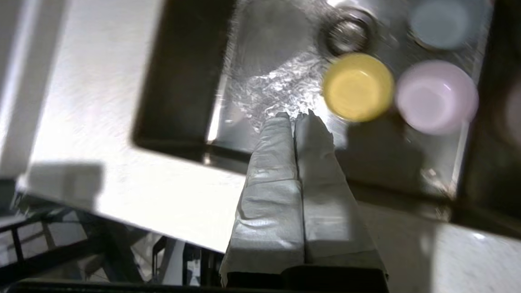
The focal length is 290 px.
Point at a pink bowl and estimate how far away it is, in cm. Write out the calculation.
Location: (436, 100)
Edge pixels: (436, 60), (436, 134)
Apparent size = 134 - 60 = 74 px
Physical size ≈ 12.1 cm
Depth = focal length · physical size / apparent size = 290 · 12.1 / 74 = 47.4 cm
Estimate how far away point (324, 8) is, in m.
0.563
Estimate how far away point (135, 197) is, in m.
0.388
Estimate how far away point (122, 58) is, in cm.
40.5
